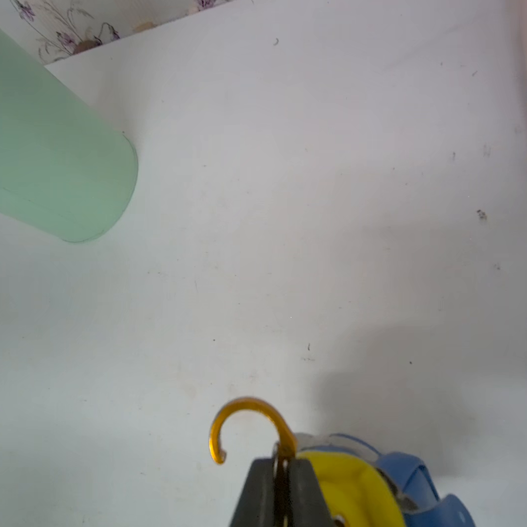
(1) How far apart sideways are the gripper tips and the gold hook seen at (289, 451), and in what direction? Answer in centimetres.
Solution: right: 0.3 centimetres
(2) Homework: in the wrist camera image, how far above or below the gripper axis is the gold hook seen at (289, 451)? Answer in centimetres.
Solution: up: 1.3 centimetres
